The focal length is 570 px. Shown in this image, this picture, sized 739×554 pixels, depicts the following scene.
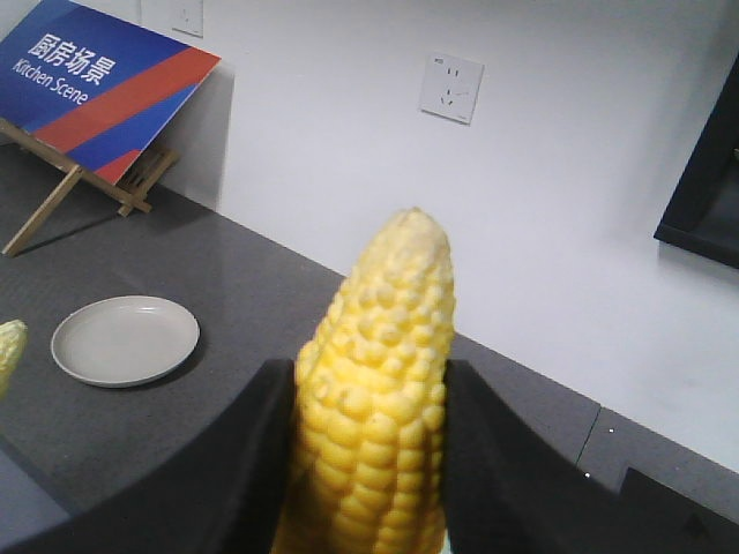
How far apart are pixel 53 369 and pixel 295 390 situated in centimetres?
82.3

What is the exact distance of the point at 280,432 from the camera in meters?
0.094

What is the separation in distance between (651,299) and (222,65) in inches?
33.79

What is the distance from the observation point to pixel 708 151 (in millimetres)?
647

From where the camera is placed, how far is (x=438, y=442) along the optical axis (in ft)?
0.277

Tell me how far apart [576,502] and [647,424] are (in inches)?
36.89

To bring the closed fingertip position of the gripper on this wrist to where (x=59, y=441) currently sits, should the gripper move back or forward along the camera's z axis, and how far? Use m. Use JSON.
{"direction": "forward", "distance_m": 0.584}

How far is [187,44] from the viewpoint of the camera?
1131mm

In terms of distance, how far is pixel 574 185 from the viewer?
0.817 metres

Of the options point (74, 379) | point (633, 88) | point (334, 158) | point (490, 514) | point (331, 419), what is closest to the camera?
point (490, 514)

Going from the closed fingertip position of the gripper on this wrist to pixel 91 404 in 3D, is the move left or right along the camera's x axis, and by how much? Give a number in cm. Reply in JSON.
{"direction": "left", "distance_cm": 36.7}

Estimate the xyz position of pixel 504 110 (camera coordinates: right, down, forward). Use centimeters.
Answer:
(19.4, -22.2, 83.4)

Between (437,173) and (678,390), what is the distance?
48.3 cm

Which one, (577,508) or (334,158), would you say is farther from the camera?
(334,158)

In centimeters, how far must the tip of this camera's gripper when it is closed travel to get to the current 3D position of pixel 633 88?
74.2

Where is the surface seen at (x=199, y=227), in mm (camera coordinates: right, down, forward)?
(-360, -72, 1203)

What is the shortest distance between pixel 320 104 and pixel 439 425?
968 mm

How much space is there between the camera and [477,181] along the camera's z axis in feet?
2.944

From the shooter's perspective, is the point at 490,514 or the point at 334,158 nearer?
the point at 490,514

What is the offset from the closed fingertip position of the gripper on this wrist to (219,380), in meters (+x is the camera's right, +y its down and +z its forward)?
(-0.218, 0.142, 0.711)

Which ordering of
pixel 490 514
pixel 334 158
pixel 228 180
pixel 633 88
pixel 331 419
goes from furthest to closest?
pixel 228 180 > pixel 334 158 > pixel 633 88 > pixel 331 419 > pixel 490 514

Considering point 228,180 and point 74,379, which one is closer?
point 74,379

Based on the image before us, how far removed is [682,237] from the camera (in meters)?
0.697

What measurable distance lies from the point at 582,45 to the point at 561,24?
0.039 m

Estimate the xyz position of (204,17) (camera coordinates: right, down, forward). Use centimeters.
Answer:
(-31.3, -46.2, 108.4)

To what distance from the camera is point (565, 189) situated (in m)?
0.826

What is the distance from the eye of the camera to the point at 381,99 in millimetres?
938
